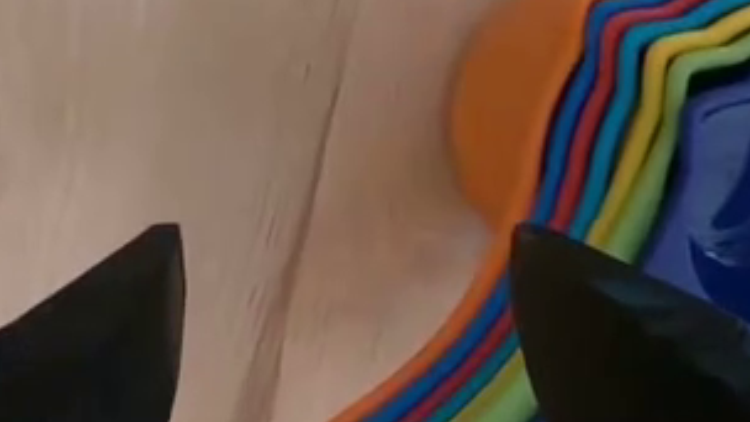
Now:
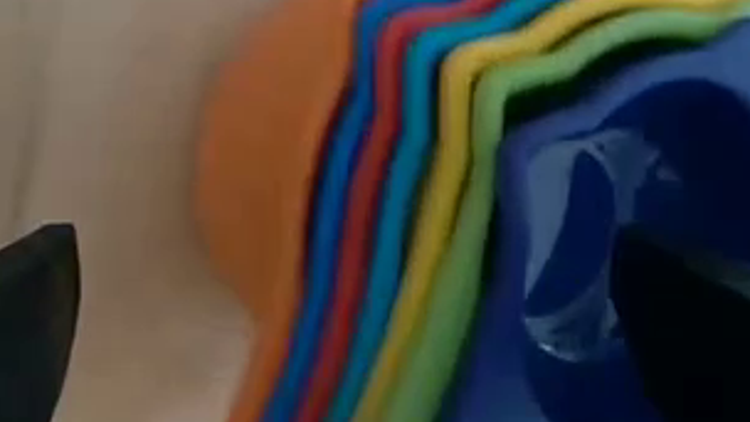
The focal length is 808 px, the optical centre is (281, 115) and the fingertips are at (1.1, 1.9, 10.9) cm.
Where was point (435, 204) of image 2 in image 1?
[633, 146]
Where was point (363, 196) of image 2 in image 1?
[584, 135]
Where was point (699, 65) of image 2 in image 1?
out of view
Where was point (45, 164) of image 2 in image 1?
[345, 101]
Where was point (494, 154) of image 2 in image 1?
[678, 114]
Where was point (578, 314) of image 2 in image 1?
[745, 231]
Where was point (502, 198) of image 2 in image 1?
[681, 145]
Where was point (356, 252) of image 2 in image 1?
[575, 176]
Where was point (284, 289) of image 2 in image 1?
[526, 192]
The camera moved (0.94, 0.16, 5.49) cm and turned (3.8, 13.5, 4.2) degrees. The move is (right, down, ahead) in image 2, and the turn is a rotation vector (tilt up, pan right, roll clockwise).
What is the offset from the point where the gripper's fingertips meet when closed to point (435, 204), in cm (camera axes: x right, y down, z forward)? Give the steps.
Same point in image 1: (633, 146)
Lens distortion: small
With the camera's turn undone = (633, 146) rotated by (-3.8, -13.5, -4.2) degrees = (428, 179)
Disparity in y = 179 - 204 = -25 px
Pixels from centre = 179 - 115 = 64 px
Depth = (focal length * move down - pixels from centre * move ahead) / disparity = (808 * 0.16 - 64 * 5.49) / (-25) = (129.28 - 351.36) / (-25) = -222.08 / (-25) = 8.9 cm
Right of the camera = (x - centre x) * depth / focal length = (435 - 281) * 8.9 / 808 = 1.7 cm
Down from the camera = (y - centre y) * depth / focal length = (204 - 115) * 8.9 / 808 = 1.0 cm
Offset = (right, down, depth) - fingertips = (1.7, 1.0, 8.9) - (1.1, 1.9, 10.9) = (0.6, -0.9, -2.0) cm
If I closed now, would that point be between the fingertips? maybe
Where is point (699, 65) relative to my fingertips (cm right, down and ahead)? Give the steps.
Same point in image 1: out of view, so can't triangulate
Estimated depth ≈ 10.0 cm
Right of the camera = (x - centre x) * depth / focal length = (699 - 281) * 10.0 / 808 = 5.2 cm
Down from the camera = (y - centre y) * depth / focal length = (65 - 115) * 10.0 / 808 = -0.6 cm
Offset = (right, down, depth) - fingertips = (5.2, -0.6, 10.0) - (1.1, 1.9, 10.9) = (4.1, -2.5, -0.9) cm
If I closed now, would that point be between the fingertips? no
